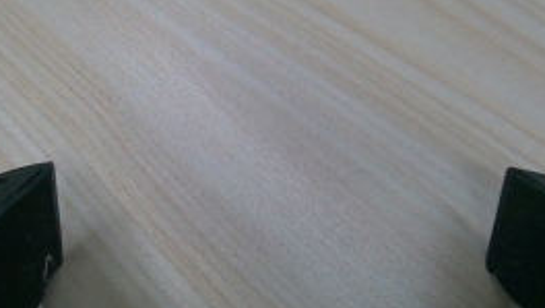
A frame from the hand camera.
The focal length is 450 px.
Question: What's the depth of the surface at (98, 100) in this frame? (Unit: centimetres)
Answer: 11.3 cm

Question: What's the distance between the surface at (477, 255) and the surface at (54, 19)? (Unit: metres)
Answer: 0.125 m

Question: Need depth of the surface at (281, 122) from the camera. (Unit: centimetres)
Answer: 11.4 cm

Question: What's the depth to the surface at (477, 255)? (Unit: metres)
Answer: 0.103 m

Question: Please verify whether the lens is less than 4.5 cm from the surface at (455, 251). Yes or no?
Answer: no

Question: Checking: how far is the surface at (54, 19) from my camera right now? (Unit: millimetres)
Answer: 123 mm

